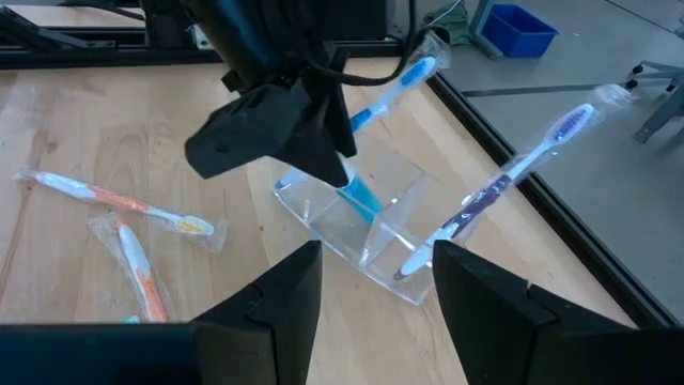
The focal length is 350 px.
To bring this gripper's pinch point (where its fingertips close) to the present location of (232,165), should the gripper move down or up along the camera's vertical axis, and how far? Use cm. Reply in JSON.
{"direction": "up", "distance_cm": 3.4}

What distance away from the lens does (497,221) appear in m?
0.367

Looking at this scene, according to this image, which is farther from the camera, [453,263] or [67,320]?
[67,320]

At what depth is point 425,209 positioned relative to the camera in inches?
14.34

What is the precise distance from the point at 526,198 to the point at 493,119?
1.901 meters

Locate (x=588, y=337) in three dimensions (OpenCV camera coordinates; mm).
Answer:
(34, 20, 48)

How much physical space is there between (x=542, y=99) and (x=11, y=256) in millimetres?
2737

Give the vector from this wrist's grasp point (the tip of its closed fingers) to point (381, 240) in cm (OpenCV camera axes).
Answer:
(2.5, 2.4, 22.0)

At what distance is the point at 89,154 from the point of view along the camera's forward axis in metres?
0.346

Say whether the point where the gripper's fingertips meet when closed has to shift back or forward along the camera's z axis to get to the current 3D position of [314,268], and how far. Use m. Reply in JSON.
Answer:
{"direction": "back", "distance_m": 0.021}

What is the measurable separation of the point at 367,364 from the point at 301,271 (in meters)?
0.204

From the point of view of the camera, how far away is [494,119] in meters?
2.104

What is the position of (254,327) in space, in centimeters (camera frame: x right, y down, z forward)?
(-1.5, 2.2, 5.7)

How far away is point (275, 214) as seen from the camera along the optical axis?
1.087 ft

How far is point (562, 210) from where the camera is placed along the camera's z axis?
369 millimetres

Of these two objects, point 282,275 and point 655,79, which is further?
point 655,79

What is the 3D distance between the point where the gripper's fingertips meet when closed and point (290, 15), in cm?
15.2

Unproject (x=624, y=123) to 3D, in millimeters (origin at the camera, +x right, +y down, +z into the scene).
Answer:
(1901, -485, 2322)

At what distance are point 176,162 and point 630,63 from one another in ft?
13.029

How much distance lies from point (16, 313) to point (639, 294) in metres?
0.502

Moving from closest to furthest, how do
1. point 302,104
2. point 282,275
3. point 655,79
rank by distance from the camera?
point 282,275
point 302,104
point 655,79

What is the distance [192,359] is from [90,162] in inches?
15.26

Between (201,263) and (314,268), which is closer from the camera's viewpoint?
(314,268)

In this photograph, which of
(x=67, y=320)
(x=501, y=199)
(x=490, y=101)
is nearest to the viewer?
(x=67, y=320)

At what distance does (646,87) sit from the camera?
2760mm

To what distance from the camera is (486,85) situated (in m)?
2.386

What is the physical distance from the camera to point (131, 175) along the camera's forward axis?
33.6 centimetres
